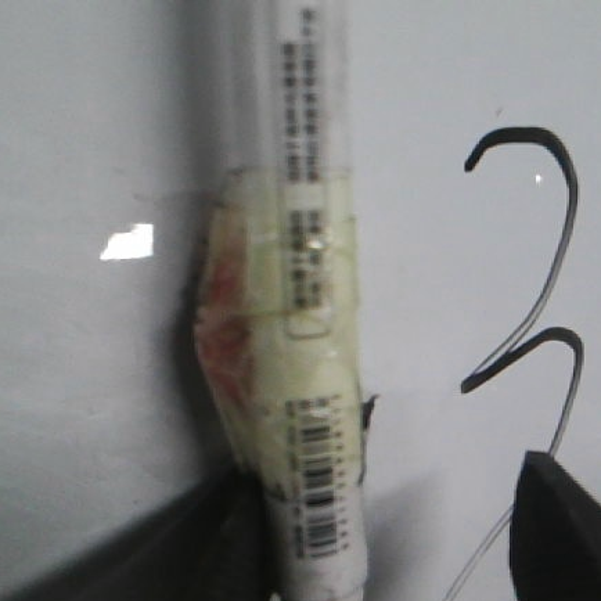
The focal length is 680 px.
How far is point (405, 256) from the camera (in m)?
0.122
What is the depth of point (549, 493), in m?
0.110
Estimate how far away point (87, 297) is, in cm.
9.2
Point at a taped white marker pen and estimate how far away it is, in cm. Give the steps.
Location: (276, 331)
Endpoints: (195, 336), (356, 330)
Size in the image = sqrt((356 - 195)^2 + (336 - 330)^2) = 161 px
Actual size ≈ 2.1 cm
Depth = focal length * actual size / size in the image = 680 * 2.1 / 161 = 8.9 cm
